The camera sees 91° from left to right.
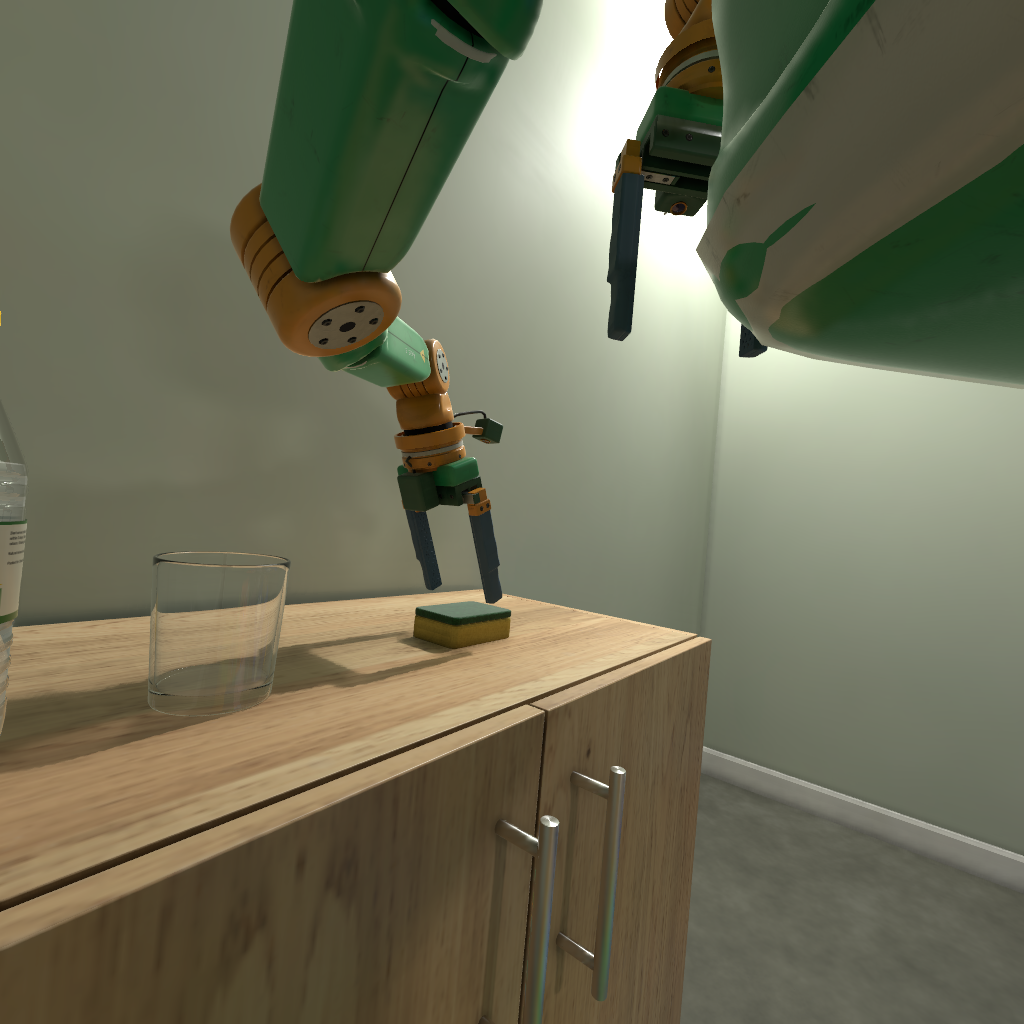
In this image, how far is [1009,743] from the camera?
4.865 feet

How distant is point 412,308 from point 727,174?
2.428ft

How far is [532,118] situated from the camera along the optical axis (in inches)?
39.60

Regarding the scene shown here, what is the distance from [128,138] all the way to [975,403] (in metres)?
2.133

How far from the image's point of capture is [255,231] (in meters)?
0.252

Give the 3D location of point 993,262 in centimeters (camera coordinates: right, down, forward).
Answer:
(8.9, -4.6, 9.3)

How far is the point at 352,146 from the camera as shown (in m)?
0.184

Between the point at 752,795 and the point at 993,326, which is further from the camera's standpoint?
the point at 752,795

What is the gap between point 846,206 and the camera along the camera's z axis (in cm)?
9.6

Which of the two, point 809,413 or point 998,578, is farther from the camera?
point 809,413

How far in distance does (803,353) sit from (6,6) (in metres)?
0.711

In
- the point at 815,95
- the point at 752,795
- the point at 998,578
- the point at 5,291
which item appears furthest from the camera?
the point at 752,795

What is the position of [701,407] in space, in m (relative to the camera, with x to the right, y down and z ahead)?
(0.716, -0.395, 1.899)

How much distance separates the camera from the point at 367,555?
76.1 centimetres

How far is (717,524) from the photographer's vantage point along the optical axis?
6.677ft

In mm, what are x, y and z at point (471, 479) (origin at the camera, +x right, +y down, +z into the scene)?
(-40, -32, 497)

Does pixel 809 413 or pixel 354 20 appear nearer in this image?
pixel 354 20

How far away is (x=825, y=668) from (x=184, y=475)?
2000mm

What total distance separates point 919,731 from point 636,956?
5.274 ft

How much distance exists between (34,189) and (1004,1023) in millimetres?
2044

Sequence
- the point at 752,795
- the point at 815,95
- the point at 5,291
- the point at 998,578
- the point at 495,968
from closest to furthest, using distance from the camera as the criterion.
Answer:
the point at 815,95
the point at 495,968
the point at 5,291
the point at 998,578
the point at 752,795

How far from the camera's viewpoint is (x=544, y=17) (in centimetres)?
101.6

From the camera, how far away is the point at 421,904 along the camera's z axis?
278 mm
